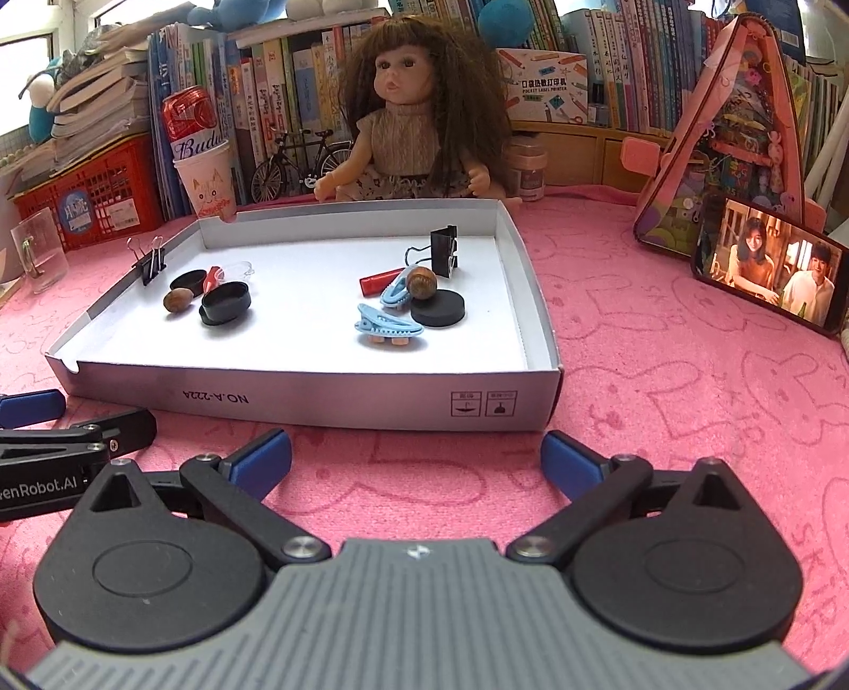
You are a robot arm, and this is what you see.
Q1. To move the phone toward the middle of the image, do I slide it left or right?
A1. left

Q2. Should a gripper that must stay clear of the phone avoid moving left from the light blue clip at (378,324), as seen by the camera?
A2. no

